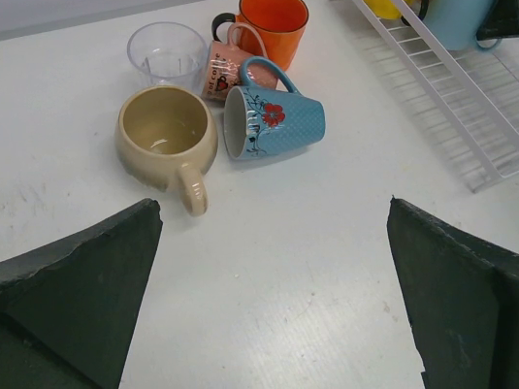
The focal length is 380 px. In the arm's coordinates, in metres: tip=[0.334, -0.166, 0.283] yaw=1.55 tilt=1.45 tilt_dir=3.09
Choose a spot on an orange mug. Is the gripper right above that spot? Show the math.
Orange mug: at (273, 16)
Spot straight below the gripper: (222, 320)
Gap right in the picture ≈ 0.032 m
Gap up in the picture ≈ 0.380 m
Picture right, in the arm's axes = (cos(yaw), sin(yaw)) = (cos(1.55), sin(1.55)) = (0.021, 1.000)
Picture up, in the arm's axes = (-sin(yaw), cos(yaw)) = (-1.000, 0.021)
Move = gap right * picture right + gap up * picture up = 0.032 * (0.021, 1.000) + 0.380 * (-1.000, 0.021) = (-0.379, 0.040) m
New position = tip + move = (0.334, -0.166) + (-0.379, 0.040) = (-0.045, -0.126) m
Length of the move = sqrt((-0.379)^2 + 0.040^2) = 0.381 m
Lined up (within 0.02 m)? 0.381 >= 0.02, so no
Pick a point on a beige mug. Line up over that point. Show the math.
Beige mug: at (163, 132)
Spot straight below the gripper: (222, 320)
Gap right in the picture ≈ -0.084 m
Gap up in the picture ≈ 0.185 m
Picture right, in the arm's axes = (cos(yaw), sin(yaw)) = (cos(1.55), sin(1.55)) = (0.021, 1.000)
Picture up, in the arm's axes = (-sin(yaw), cos(yaw)) = (-1.000, 0.021)
Move = gap right * picture right + gap up * picture up = -0.084 * (0.021, 1.000) + 0.185 * (-1.000, 0.021) = (-0.187, -0.080) m
New position = tip + move = (0.334, -0.166) + (-0.187, -0.080) = (0.147, -0.246) m
Length of the move = sqrt((-0.187)^2 + (-0.080)^2) = 0.203 m
Lined up before moving (within 0.02 m)? 0.203 >= 0.02, so no
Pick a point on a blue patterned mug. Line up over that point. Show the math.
Blue patterned mug: at (275, 120)
Spot straight below the gripper: (222, 320)
Gap right in the picture ≈ 0.033 m
Gap up in the picture ≈ 0.186 m
Picture right, in the arm's axes = (cos(yaw), sin(yaw)) = (cos(1.55), sin(1.55)) = (0.021, 1.000)
Picture up, in the arm's axes = (-sin(yaw), cos(yaw)) = (-1.000, 0.021)
Move = gap right * picture right + gap up * picture up = 0.033 * (0.021, 1.000) + 0.186 * (-1.000, 0.021) = (-0.185, 0.037) m
New position = tip + move = (0.334, -0.166) + (-0.185, 0.037) = (0.149, -0.129) m
Length of the move = sqrt((-0.185)^2 + 0.037^2) = 0.189 m
Lined up before moving (within 0.02 m)? 0.189 >= 0.02, so no
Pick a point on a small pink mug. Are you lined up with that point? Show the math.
Small pink mug: at (224, 74)
Spot straight below the gripper: (222, 320)
Gap right in the picture ≈ -0.024 m
Gap up in the picture ≈ 0.256 m
Picture right, in the arm's axes = (cos(yaw), sin(yaw)) = (cos(1.55), sin(1.55)) = (0.021, 1.000)
Picture up, in the arm's axes = (-sin(yaw), cos(yaw)) = (-1.000, 0.021)
Move = gap right * picture right + gap up * picture up = -0.024 * (0.021, 1.000) + 0.256 * (-1.000, 0.021) = (-0.257, -0.019) m
New position = tip + move = (0.334, -0.166) + (-0.257, -0.019) = (0.077, -0.185) m
Length of the move = sqrt((-0.257)^2 + (-0.019)^2) = 0.258 m
Lined up (within 0.02 m)? 0.258 >= 0.02, so no
